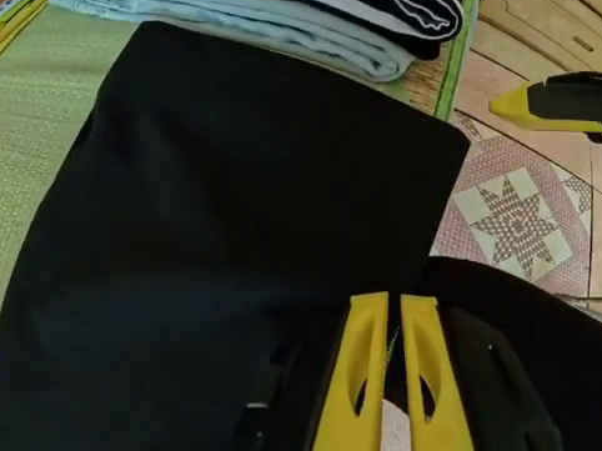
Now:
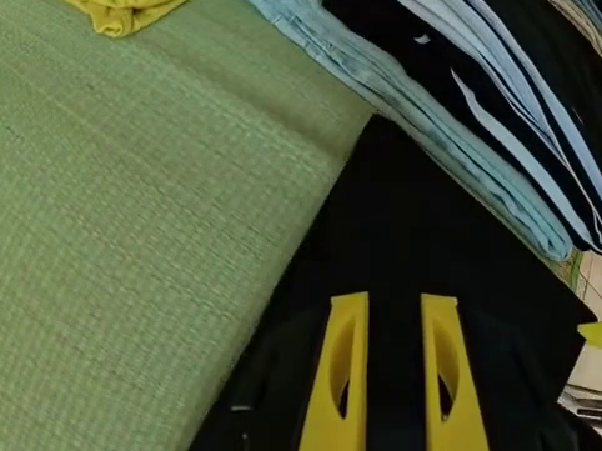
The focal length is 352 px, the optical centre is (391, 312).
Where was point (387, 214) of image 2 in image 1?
[149, 95]
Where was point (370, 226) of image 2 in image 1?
[131, 112]
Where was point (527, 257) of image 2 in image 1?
[350, 88]
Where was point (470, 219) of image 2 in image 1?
[249, 68]
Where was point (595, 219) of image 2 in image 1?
[400, 3]
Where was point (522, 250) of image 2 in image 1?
[334, 79]
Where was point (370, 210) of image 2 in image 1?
[132, 99]
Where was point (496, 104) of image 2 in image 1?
out of view
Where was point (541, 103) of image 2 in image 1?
out of view
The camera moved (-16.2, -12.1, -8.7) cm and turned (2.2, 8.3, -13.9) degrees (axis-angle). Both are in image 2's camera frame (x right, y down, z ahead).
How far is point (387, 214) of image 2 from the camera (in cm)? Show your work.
Same point in image 1: (149, 95)
Lens distortion: too large to triangulate
Depth ≈ 26.4 cm
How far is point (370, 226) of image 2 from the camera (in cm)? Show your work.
Same point in image 1: (131, 112)
Lens distortion: too large to triangulate
Depth ≈ 25.7 cm
